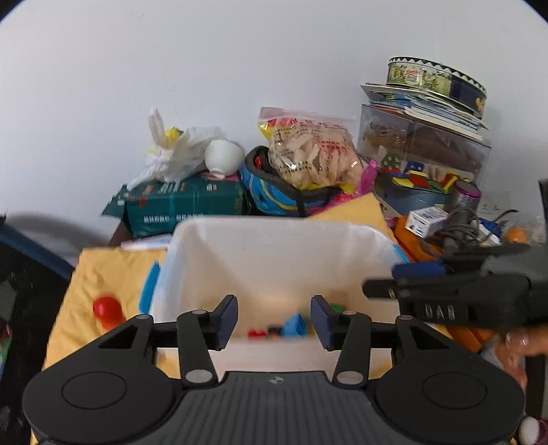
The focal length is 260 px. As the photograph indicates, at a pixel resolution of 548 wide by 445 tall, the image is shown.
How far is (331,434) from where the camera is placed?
0.04 m

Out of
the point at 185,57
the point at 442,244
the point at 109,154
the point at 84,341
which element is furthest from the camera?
the point at 109,154

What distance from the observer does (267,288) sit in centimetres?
36.5

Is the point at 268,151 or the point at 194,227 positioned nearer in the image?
the point at 194,227

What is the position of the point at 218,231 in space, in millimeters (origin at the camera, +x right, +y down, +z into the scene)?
(-67, -15, 305)

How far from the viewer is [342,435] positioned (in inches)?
1.59

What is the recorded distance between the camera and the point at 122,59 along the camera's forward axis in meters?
0.42

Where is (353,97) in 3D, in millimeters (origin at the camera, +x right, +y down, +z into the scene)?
(220, -405, 596)

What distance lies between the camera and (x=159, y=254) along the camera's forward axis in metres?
0.41

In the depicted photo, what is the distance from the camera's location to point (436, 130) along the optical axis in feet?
1.45

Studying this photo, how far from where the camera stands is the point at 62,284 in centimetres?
55.5

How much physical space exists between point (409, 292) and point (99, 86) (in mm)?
739

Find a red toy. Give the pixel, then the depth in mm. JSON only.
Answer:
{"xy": [106, 309], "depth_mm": 196}

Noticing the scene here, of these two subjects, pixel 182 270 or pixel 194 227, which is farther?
pixel 194 227

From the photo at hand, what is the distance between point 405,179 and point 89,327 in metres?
0.65

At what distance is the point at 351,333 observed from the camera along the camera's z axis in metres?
0.08

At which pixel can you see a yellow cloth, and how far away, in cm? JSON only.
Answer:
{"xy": [102, 274], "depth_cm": 34.7}

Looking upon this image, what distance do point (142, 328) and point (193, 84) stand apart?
2.023 feet

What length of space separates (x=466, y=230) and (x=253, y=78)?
0.58 metres

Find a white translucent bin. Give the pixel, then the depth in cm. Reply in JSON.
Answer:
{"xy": [274, 225], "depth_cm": 31.0}

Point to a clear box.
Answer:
(424, 147)
